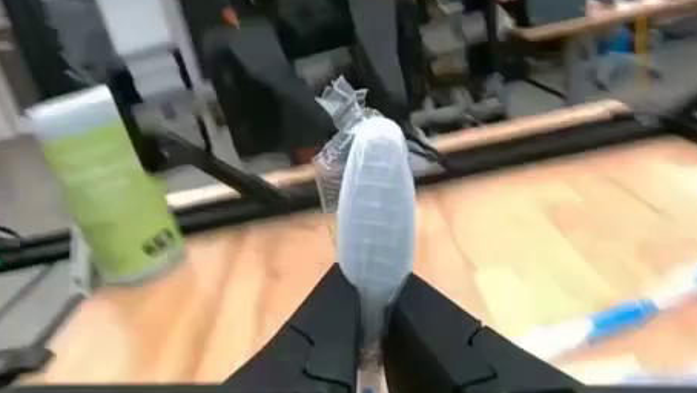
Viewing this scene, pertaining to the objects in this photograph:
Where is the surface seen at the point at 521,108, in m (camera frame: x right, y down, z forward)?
(1.149, -0.591, 3.378)

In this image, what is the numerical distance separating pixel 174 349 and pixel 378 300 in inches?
15.18

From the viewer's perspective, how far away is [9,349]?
2.040m

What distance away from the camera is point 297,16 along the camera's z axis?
22.8 cm

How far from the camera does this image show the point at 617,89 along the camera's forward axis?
3366 millimetres

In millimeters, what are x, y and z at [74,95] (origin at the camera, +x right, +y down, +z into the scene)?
(-306, -112, 529)

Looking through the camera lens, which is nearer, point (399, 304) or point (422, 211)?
point (399, 304)

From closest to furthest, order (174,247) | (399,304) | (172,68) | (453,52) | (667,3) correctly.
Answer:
(399,304), (172,68), (453,52), (174,247), (667,3)

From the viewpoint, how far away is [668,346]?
322 millimetres

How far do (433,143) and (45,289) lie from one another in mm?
2541

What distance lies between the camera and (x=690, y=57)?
3699 millimetres

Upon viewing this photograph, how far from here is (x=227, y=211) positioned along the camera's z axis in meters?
0.649

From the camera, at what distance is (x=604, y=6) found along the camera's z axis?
6.947ft

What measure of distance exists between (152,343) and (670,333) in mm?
403

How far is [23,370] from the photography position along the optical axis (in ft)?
1.413

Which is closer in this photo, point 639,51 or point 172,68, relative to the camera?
point 172,68

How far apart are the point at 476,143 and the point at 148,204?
1.435ft

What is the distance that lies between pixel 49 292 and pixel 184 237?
7.633ft

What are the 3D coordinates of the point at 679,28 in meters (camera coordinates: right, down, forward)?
(2.842, -1.449, 4.405)

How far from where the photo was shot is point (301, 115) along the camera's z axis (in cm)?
18.6

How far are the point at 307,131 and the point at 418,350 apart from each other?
127mm

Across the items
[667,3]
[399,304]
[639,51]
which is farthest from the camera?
[639,51]
